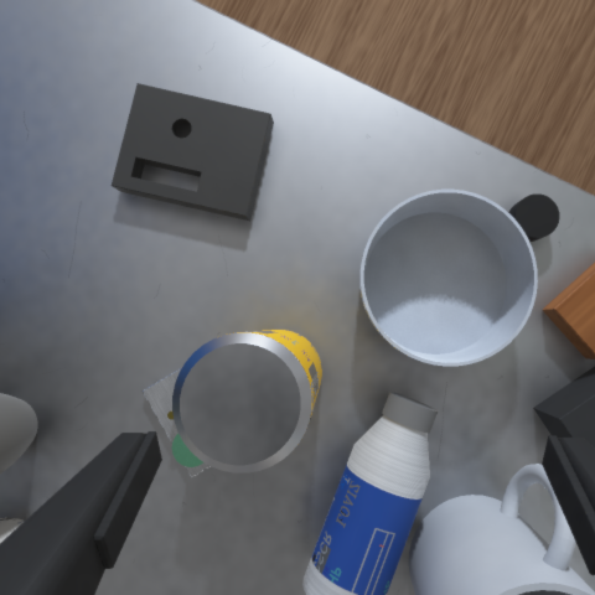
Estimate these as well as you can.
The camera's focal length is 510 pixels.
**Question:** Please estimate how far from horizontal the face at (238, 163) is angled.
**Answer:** 0°

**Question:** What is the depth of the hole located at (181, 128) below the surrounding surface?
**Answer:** 0.7 centimeters

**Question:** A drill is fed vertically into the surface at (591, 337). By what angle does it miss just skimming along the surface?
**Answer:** 89°

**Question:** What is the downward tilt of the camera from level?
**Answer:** 85°

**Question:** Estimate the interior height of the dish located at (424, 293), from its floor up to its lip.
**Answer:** 4.1 centimeters

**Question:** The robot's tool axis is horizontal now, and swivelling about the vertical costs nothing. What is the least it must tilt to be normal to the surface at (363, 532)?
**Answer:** 78°

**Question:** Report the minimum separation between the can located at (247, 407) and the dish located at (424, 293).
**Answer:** 3.7 centimeters

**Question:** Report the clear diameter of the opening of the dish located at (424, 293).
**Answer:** 9.6 centimeters

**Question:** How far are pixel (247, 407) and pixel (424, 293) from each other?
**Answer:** 16.7 centimeters

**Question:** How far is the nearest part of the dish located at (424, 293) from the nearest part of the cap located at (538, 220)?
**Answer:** 1.0 centimeters

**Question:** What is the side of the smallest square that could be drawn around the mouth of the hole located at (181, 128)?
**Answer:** 1.2 centimeters

